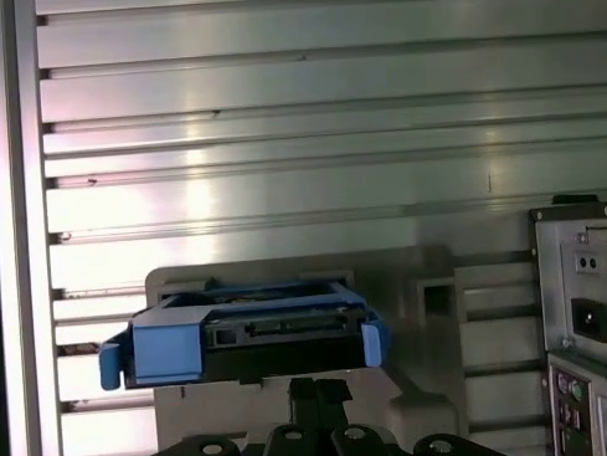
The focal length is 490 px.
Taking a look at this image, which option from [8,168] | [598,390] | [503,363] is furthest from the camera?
[503,363]

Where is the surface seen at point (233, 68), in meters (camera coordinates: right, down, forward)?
(-0.051, -0.117, 0.358)

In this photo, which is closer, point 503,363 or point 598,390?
point 598,390

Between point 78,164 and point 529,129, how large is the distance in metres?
0.334

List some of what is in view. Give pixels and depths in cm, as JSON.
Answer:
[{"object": "disk", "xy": [250, 337], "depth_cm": 19.9}]

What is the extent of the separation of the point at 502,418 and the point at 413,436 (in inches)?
7.43

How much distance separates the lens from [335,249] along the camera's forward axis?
35.9cm

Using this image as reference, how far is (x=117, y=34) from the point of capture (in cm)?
35.3

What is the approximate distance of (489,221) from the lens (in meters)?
0.367

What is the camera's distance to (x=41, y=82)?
0.347 m

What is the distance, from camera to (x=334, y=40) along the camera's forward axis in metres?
0.362

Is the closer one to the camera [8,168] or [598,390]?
[598,390]

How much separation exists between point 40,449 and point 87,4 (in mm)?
325

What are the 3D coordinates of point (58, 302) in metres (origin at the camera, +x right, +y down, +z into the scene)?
(-0.176, 0.054, 0.347)

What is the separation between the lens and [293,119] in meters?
0.360

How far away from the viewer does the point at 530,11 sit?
0.372 m

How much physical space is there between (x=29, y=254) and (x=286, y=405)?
21.5 centimetres

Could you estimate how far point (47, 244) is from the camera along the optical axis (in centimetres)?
34.9
